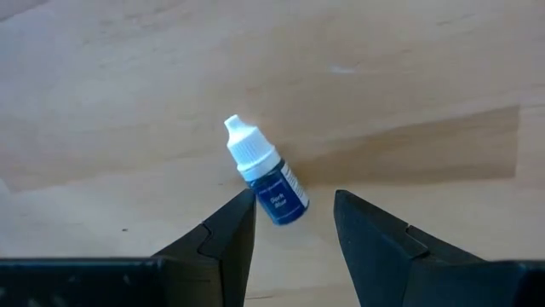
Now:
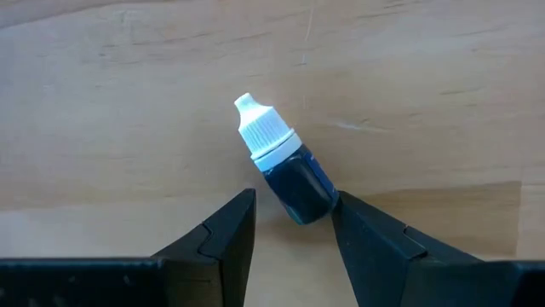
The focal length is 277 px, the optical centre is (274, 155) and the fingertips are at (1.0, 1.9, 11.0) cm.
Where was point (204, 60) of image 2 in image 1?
[198, 22]
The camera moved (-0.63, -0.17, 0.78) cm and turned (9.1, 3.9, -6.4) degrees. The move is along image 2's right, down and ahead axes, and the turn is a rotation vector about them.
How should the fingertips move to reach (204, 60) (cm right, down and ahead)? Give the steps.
In image 1: (198, 22)
Lens distortion: small
With the camera's turn undone = (198, 22) rotated by (-9.1, -3.9, 6.4) degrees = (195, 63)
Disparity in x = 195 − 204 = -9 px, too small to triangulate
Depth by eye ≈ 10.0 cm
Right of the camera = (x − centre x) × depth ÷ focal length = (204 − 274) × 10.0 ÷ 277 = -2.5 cm
Down from the camera = (y − centre y) × depth ÷ focal length = (60 − 155) × 10.0 ÷ 277 = -3.4 cm
From the fingertips = (right, down, depth) − fingertips = (-2.5, -3.4, 10.0) − (1.0, 1.9, 11.0) = (-3.5, -5.3, -1.0) cm
Between the fingers? no
